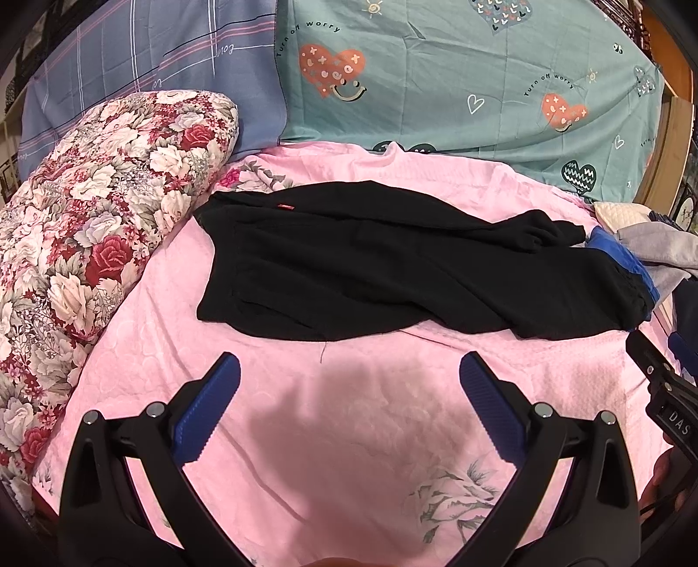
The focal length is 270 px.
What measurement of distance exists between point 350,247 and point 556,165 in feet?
2.255

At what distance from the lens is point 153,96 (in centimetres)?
36.5

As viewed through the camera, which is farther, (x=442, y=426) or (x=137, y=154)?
(x=137, y=154)

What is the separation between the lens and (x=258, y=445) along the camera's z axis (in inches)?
7.43

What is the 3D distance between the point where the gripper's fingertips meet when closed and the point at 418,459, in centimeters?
14.3

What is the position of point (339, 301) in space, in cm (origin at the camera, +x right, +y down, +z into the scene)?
(-0.9, 2.5, 28.1)

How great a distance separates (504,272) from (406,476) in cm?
29.5

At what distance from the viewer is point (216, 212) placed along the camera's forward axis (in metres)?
0.350

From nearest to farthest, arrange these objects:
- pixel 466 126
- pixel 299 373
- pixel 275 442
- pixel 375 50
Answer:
pixel 275 442, pixel 299 373, pixel 375 50, pixel 466 126

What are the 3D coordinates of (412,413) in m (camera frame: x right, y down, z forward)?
(0.058, 0.124, 0.217)

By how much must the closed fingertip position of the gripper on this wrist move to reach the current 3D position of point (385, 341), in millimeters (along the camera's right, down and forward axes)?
(39, 32, 142)

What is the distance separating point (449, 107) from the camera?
19.75 inches

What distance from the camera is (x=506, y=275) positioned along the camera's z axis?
0.334m

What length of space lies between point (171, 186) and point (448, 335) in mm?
450

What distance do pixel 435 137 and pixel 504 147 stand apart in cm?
18.9

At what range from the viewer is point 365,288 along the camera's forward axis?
281 mm

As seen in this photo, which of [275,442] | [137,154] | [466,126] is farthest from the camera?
[466,126]

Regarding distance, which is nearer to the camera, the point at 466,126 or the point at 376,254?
the point at 376,254

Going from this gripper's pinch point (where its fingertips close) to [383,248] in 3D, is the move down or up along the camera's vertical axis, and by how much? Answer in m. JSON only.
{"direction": "up", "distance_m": 0.071}

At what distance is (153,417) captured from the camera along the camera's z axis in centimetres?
5.9

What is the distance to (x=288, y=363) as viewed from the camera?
0.819 feet

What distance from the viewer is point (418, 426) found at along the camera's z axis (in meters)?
0.207

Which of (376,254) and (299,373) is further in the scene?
(376,254)

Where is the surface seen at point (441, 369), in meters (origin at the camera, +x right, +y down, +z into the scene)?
(0.094, 0.094, 0.250)

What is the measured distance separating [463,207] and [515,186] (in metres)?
0.186

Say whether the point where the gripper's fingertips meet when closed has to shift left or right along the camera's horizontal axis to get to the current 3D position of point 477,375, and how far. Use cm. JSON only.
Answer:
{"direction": "right", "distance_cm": 5.3}

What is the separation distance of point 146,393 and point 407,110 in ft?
2.280
